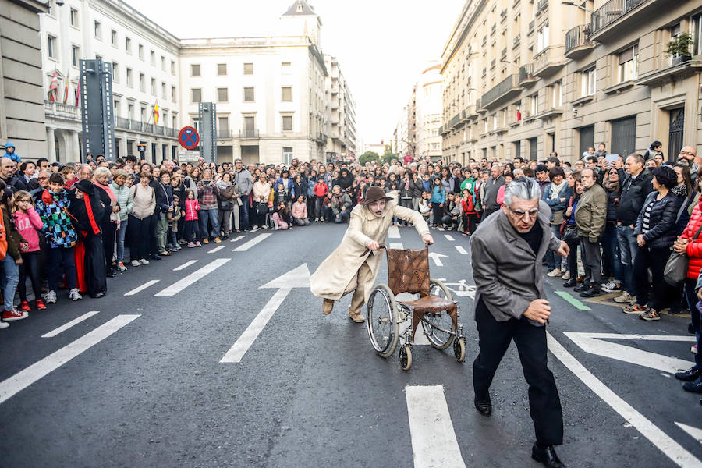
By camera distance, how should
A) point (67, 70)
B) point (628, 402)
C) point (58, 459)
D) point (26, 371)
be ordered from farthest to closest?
point (67, 70) > point (26, 371) > point (628, 402) > point (58, 459)

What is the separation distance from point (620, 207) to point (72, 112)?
4193cm

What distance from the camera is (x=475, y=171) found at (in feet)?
58.8

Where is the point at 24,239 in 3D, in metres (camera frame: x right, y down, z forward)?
(-4.71, 0.07, 8.05)

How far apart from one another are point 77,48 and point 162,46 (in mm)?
17945

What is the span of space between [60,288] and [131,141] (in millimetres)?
46865

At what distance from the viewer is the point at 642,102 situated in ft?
64.7

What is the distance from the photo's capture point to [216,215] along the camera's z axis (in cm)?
1603

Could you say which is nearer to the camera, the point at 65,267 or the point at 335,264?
the point at 335,264

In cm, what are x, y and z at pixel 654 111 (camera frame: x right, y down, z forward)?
(1014, -407, 1862)

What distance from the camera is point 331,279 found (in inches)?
276

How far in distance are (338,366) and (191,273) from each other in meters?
6.20

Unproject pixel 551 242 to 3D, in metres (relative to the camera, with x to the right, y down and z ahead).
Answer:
(1.52, 0.06, 4.25)

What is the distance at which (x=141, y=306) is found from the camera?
324 inches

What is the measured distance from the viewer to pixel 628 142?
2136 cm

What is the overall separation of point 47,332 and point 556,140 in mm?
26866

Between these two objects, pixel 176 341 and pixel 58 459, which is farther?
pixel 176 341

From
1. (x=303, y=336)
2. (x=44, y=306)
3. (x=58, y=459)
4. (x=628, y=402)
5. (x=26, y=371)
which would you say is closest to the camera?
(x=58, y=459)

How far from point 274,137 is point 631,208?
198ft

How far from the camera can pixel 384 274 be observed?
1041 centimetres

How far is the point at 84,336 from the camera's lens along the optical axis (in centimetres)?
675

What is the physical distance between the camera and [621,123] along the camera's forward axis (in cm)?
2188
